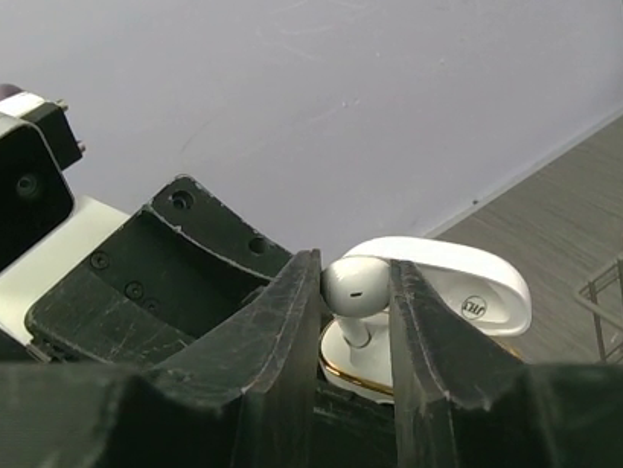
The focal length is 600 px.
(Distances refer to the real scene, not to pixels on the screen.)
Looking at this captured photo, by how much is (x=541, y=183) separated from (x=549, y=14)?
215 mm

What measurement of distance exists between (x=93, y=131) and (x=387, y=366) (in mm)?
484

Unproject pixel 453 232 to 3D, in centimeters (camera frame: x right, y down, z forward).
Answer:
(16.4, -0.2, 68.0)

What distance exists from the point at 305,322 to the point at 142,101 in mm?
506

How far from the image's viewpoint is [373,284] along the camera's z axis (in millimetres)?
144

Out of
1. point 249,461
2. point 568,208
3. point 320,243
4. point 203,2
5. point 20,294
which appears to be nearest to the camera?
point 249,461

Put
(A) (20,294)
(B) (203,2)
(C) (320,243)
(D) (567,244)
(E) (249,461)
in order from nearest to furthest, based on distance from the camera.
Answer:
(E) (249,461) → (A) (20,294) → (B) (203,2) → (D) (567,244) → (C) (320,243)

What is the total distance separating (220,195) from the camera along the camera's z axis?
2.112ft

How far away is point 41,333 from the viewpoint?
0.579 ft

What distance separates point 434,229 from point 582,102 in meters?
0.282

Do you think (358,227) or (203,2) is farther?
(358,227)

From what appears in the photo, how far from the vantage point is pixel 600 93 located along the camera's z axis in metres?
0.794

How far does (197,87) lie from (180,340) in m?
0.447

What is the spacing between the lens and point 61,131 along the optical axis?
0.214m

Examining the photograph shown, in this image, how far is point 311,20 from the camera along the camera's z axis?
1.970 ft

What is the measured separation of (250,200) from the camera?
0.660m

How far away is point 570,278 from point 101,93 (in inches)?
18.61

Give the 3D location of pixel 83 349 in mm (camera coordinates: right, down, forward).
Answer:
(-63, 32, 174)

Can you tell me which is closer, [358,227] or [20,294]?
[20,294]

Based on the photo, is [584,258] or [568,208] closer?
[584,258]

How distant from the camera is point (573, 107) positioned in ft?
2.573

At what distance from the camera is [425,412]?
67 mm

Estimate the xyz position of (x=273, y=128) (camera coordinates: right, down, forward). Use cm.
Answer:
(-3.9, -11.2, 63.5)
